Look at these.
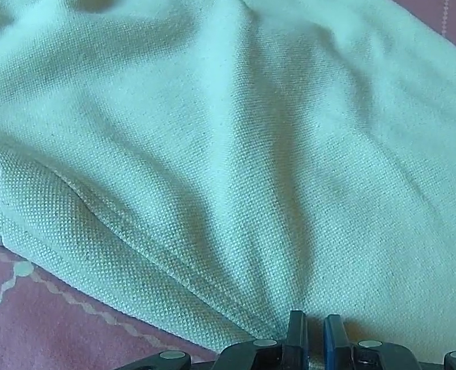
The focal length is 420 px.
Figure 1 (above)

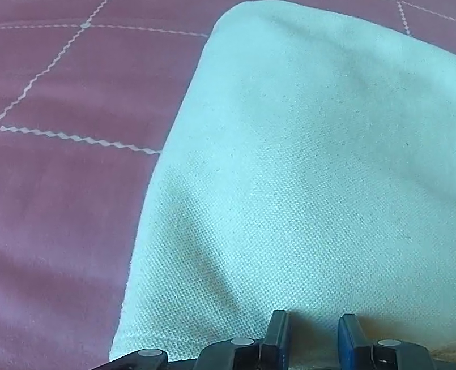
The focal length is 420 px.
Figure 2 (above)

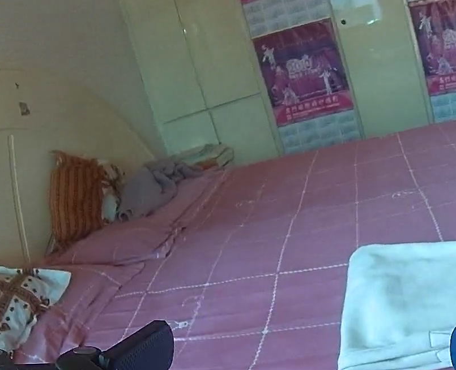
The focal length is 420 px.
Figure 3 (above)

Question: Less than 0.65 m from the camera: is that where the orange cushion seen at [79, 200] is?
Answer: no

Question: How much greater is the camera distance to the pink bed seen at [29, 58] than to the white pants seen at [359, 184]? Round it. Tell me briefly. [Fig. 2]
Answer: 0.12 m, approximately.

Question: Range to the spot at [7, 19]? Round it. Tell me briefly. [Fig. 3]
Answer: It's about 1.25 m away.

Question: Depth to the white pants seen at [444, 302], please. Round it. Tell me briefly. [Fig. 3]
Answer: Estimated at 0.49 m.

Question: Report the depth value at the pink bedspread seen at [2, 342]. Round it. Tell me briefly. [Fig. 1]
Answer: About 0.14 m from the camera.

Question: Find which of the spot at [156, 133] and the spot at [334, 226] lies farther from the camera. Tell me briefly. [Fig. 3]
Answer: The spot at [156, 133] sits farther back.

